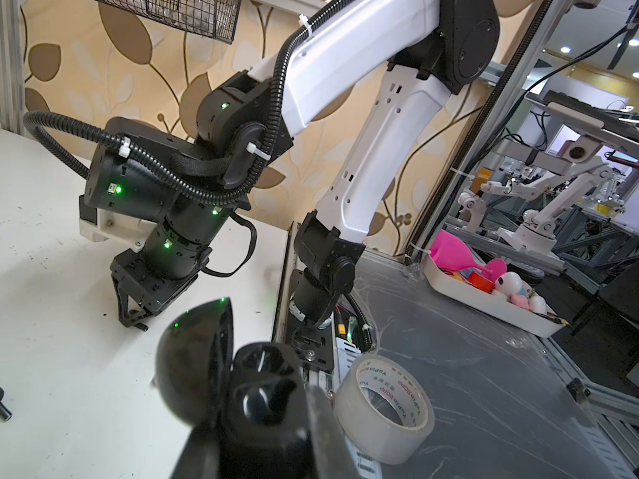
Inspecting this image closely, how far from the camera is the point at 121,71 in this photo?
627 millimetres

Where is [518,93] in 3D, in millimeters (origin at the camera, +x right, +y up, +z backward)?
(355, 253, -639)

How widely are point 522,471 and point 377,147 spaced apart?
39.3cm

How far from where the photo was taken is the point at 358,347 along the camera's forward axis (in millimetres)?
491

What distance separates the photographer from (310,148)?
70.6 centimetres

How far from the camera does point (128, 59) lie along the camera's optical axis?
2.025 feet

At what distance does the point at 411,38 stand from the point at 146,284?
0.336m

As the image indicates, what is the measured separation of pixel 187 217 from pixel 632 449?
2.279 feet

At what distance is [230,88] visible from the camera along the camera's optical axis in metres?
0.276

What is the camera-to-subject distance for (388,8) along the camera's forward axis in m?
0.278

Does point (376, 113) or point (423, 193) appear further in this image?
point (423, 193)

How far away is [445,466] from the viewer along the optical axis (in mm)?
384

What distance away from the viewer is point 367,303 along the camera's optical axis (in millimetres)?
592

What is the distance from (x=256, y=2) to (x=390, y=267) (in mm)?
589

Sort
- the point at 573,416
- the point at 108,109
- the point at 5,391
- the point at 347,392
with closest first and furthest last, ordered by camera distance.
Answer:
the point at 5,391 → the point at 347,392 → the point at 573,416 → the point at 108,109

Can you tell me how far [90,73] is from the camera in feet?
2.051

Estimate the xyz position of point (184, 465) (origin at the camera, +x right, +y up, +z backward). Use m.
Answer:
(-0.028, -0.044, -0.064)

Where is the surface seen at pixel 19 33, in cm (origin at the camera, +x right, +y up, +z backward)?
(-66.3, 43.0, -57.8)

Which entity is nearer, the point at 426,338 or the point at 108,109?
the point at 426,338

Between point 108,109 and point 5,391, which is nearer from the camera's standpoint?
point 5,391

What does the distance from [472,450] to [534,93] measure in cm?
56.8

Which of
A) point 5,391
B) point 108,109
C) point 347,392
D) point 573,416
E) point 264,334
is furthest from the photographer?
point 108,109

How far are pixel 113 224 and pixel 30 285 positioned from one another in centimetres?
14.5
